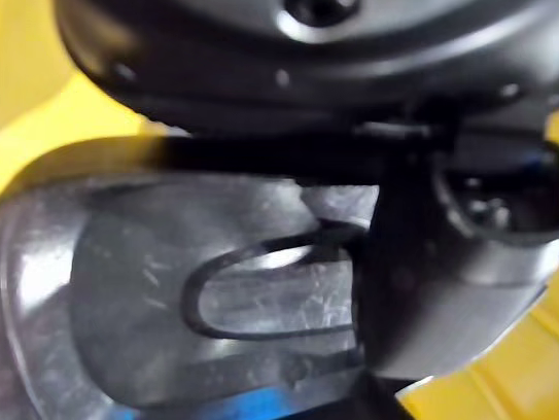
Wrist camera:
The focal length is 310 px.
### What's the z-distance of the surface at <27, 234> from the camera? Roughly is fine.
About 7 centimetres.

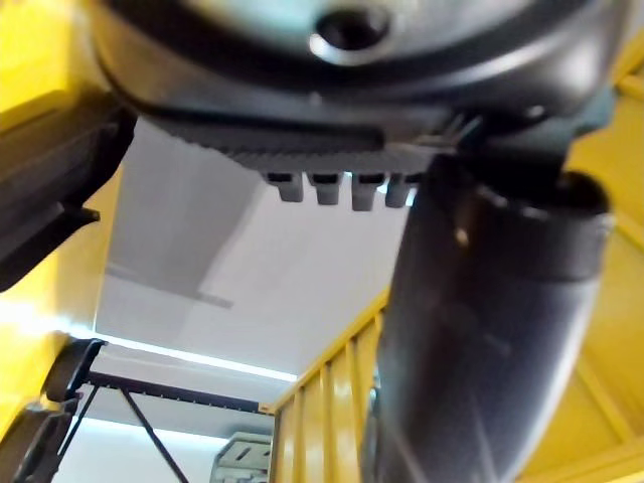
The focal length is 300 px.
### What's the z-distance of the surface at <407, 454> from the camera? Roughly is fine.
About 7 centimetres.

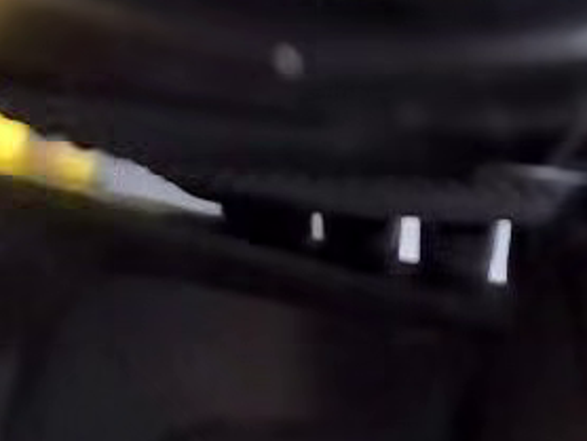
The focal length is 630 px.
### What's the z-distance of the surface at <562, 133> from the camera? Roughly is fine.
About 6 centimetres.

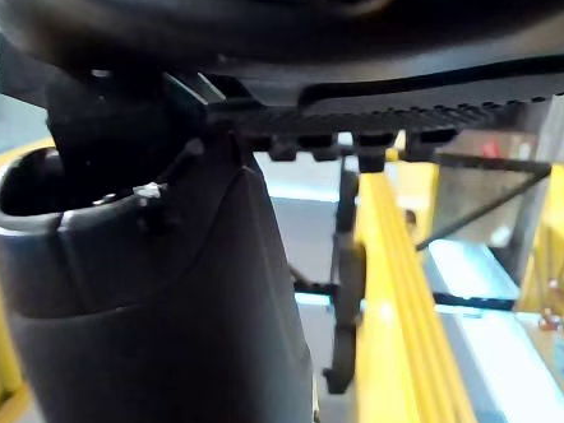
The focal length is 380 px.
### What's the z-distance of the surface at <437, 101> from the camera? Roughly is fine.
About 7 centimetres.

